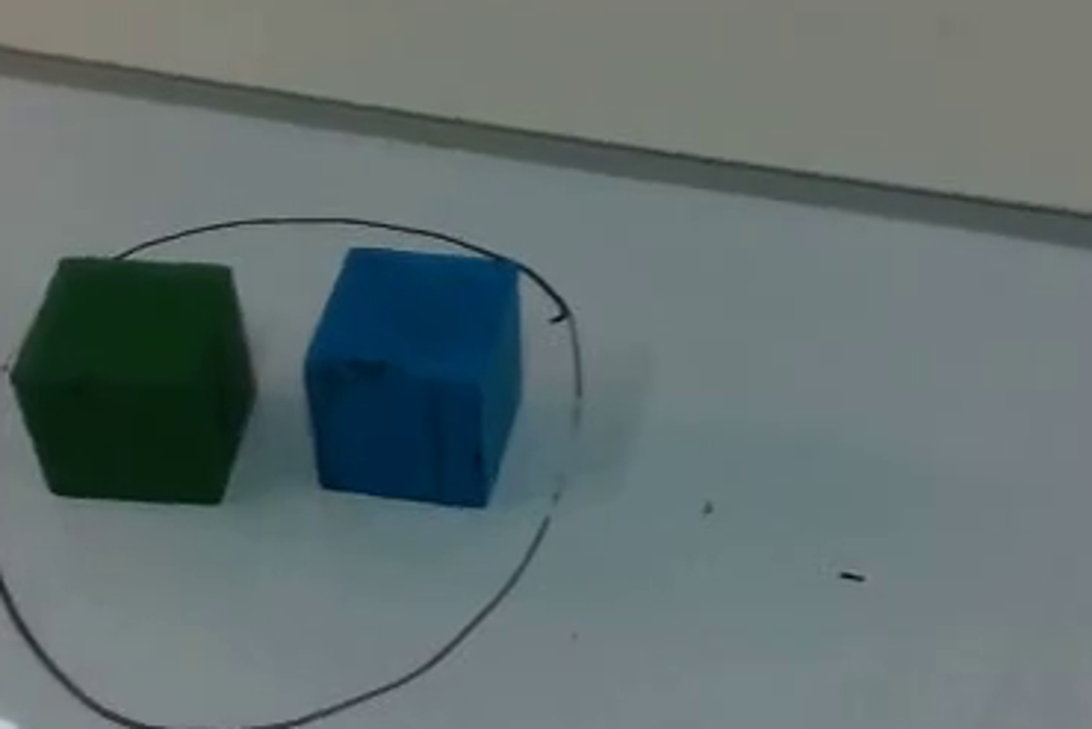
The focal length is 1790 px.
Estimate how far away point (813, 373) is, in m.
0.540
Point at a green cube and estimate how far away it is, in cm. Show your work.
Position in the image: (134, 379)
Edge pixels: (12, 377), (251, 385)
Span in pixels = √((251 - 12)² + (385 - 377)²) = 239 px
Physical span ≈ 6.9 cm
Depth = focal length × physical span / span in pixels = 1790 × 6.9 / 239 = 51.7 cm
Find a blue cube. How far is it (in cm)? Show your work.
Position in the image: (414, 358)
Edge pixels: (398, 498), (428, 255)
Span in pixels = √((428 - 398)² + (498 - 255)²) = 245 px
Physical span ≈ 6.9 cm
Depth = focal length × physical span / span in pixels = 1790 × 6.9 / 245 = 50.4 cm
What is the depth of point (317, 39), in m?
0.673
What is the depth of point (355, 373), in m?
0.478
